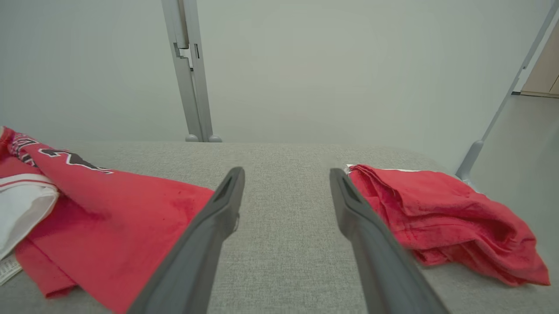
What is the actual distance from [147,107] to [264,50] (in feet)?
1.253

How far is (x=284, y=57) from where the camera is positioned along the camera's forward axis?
1.913 feet

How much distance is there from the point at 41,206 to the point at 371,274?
0.904ft

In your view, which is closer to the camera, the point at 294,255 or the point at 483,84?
the point at 294,255

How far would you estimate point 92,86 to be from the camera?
591 millimetres

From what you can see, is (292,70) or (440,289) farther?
(292,70)

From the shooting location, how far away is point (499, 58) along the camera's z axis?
605mm

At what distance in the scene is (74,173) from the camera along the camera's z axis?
0.730 ft

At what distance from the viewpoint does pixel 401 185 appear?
0.201m

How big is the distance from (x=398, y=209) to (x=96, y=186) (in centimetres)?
29.5

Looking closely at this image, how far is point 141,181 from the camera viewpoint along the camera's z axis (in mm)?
245

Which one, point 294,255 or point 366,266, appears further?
point 294,255

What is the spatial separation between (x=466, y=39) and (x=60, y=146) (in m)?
0.976

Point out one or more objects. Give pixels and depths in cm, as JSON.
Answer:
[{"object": "red cloth", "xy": [441, 218], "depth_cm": 18.6}]

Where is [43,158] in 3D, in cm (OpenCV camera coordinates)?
(-27.2, 0.3, 23.4)

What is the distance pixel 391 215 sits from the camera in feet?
0.649

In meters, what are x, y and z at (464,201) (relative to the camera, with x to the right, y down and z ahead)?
(0.156, 0.038, 0.179)

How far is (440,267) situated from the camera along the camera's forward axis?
0.652 feet
